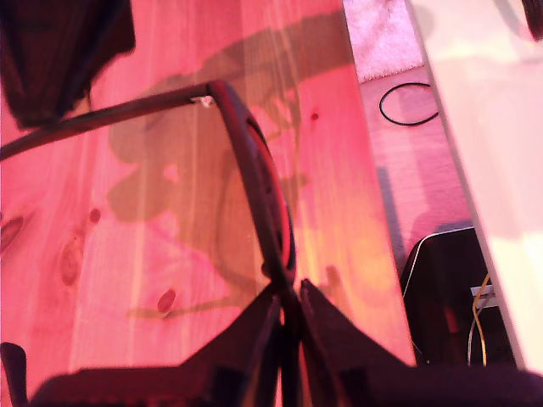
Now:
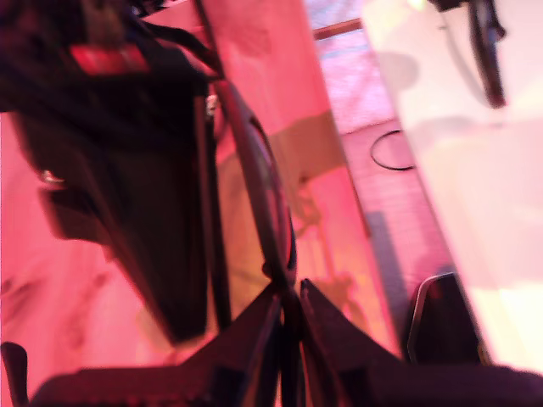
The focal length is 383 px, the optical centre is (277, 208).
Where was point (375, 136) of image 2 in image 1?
[385, 89]
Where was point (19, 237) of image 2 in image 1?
[8, 169]
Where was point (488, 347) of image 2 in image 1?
[504, 299]
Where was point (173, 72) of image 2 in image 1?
moved
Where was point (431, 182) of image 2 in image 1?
[456, 123]
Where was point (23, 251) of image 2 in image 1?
[12, 184]
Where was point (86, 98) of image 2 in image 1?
moved
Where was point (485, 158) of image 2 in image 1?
[519, 98]
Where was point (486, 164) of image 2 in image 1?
[519, 105]
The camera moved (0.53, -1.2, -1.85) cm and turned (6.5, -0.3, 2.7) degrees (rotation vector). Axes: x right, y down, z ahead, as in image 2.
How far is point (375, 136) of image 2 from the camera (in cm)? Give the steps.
In image 1: (385, 89)
Lens distortion: small
Without the rotation = (385, 89) rotated by (-6.5, 0.3, -2.7) degrees = (379, 130)
Parallax in y = 130 - 136 = -6 px, too small to triangulate
Depth: about 106.5 cm
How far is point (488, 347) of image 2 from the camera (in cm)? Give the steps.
In image 1: (504, 299)
Lens distortion: small
Without the rotation = (504, 299) rotated by (-6.5, 0.3, -2.7) degrees = (519, 335)
Parallax in x = 519 - 488 = 31 px
Pixels from centre = 519 - 277 = 242 px
Depth = (focal length * move right - pixels from centre * move ahead) / parallax = (383 * 0.53 - 242 * (-1.85)) / 31 = (202.99 - (-447.7)) / 31 = 650.69 / 31 = 21.0 cm
